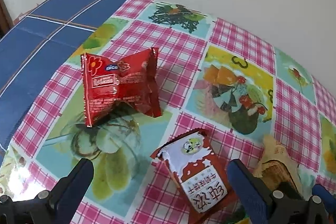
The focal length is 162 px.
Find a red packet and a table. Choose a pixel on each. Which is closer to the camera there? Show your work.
Red packet: at (118, 85), depth ~ 12.7 cm
Table: at (36, 59), depth ~ 18.9 cm
Compare the depths: 12.7 < 18.9
Closer to the camera: red packet
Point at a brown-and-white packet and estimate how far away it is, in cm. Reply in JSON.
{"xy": [197, 178], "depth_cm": 12.0}
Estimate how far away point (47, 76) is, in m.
0.177
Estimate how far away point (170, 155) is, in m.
0.126
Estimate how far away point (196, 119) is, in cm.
16.6
